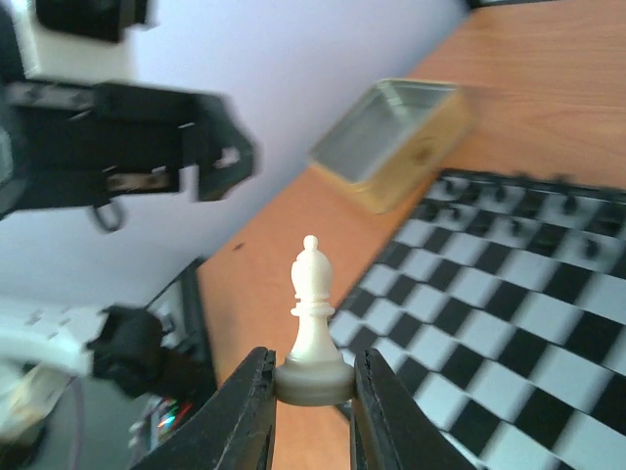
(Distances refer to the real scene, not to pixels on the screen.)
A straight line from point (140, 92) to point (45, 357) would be 36 centimeters long.
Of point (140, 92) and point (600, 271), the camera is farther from point (600, 271).
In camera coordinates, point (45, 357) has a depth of 42 centimeters.
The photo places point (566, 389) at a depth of 25 centimeters.
